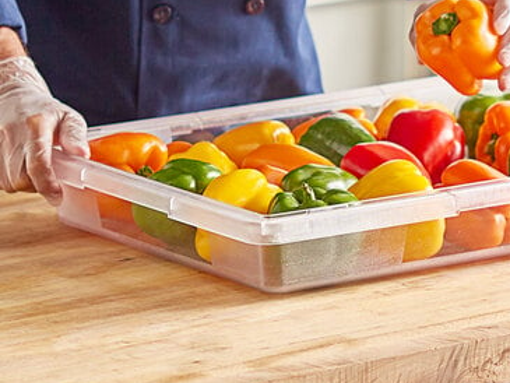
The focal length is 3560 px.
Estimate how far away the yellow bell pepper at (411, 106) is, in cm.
345.1
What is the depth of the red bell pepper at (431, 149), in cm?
336.9
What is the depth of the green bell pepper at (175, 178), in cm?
326.4
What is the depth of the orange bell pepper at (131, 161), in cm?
334.0
